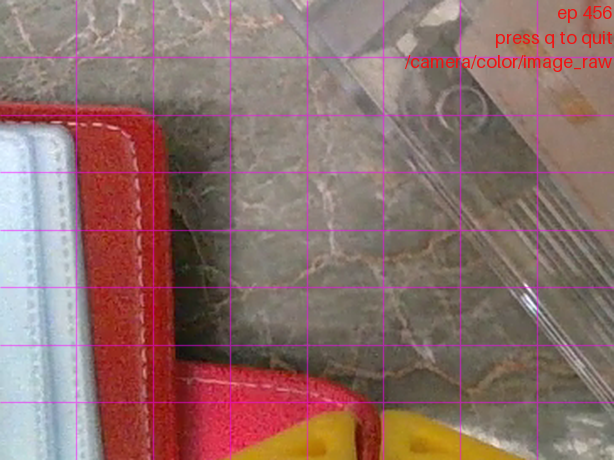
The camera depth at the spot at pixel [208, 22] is 10.4 cm.
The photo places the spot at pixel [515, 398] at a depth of 10.4 cm.
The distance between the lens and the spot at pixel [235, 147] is 10.8 cm.
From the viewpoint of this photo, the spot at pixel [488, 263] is 10.0 cm away.
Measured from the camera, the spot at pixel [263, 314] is 11.3 cm away.
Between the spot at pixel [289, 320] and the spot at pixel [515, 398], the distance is 3.9 cm.
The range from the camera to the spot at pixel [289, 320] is 11.2 cm.
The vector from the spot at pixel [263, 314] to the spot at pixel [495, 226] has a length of 4.1 cm.
